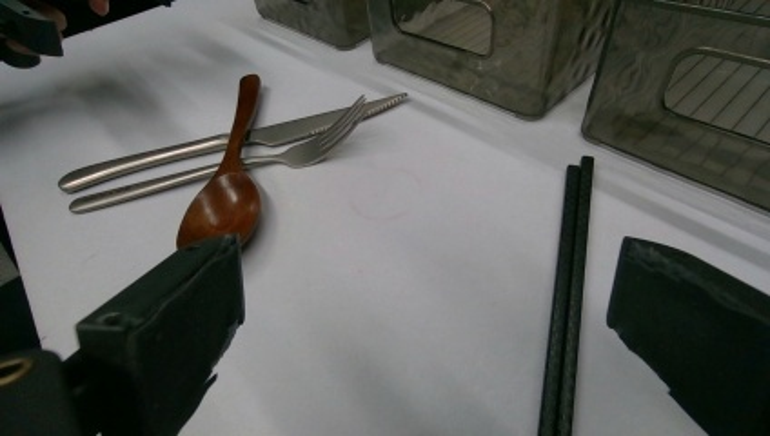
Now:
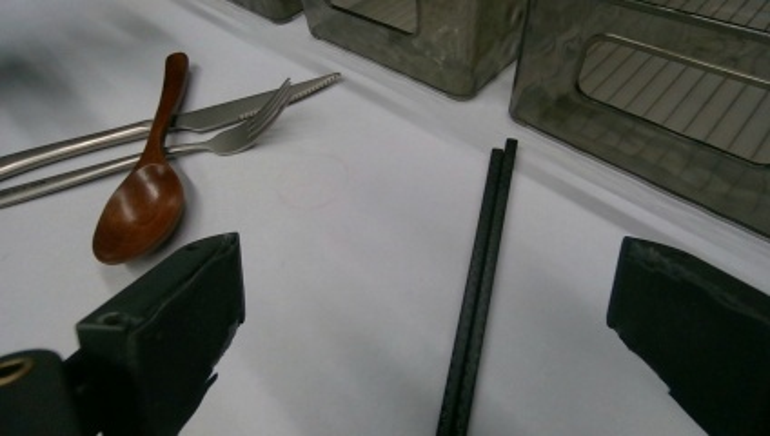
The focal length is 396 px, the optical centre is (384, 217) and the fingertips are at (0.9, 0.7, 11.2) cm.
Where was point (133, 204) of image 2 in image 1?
[214, 209]
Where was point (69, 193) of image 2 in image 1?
[153, 198]
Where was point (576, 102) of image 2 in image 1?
[657, 118]
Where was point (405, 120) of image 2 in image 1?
[474, 138]
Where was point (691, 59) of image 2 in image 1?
out of view
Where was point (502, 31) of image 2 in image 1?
[574, 53]
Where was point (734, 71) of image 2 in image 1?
out of view
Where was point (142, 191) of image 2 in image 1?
[222, 197]
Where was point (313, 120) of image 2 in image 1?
[382, 137]
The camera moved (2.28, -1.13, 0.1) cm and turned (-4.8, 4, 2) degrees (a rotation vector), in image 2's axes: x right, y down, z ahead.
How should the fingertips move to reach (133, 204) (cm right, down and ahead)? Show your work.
Same point in image 1: (214, 209)
Lens distortion: small
Corrected for the turn = (214, 209) rotated by (4.8, -4, -2) degrees = (179, 182)
Parallax in x = 179 - 133 = 46 px
Pixels from centre = 179 - 384 = -205 px
Depth = (focal length * move right - pixels from centre * move ahead) / parallax = (396 * 2.28 - (-205) * 0.1) / 46 = (902.88 - (-20.5)) / 46 = 923.38 / 46 = 20.1 cm
Right of the camera: about -12.9 cm
Down from the camera: about -0.7 cm
From the fingertips = (right, down, depth) - fingertips = (-12.9, -0.7, 20.1) - (0.9, 0.7, 11.2) = (-13.8, -1.4, 8.9) cm
Would closing now pinch that exact spot? no
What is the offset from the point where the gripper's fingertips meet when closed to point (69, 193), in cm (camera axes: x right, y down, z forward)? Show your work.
Same point in image 1: (153, 198)
Lens distortion: small
Corrected for the turn = (153, 198) rotated by (4.8, -4, -2) degrees = (111, 172)
Parallax in x = 111 - 69 = 42 px
Pixels from centre = 111 - 384 = -273 px
Depth = (focal length * move right - pixels from centre * move ahead) / parallax = (396 * 2.28 - (-273) * 0.1) / 42 = (902.88 - (-27.3)) / 42 = 930.18 / 42 = 22.1 cm
Right of the camera: about -17.8 cm
Down from the camera: about -1.4 cm
From the fingertips = (right, down, depth) - fingertips = (-17.8, -1.4, 22.1) - (0.9, 0.7, 11.2) = (-18.7, -2.1, 10.9) cm
Would closing now pinch that exact spot? no
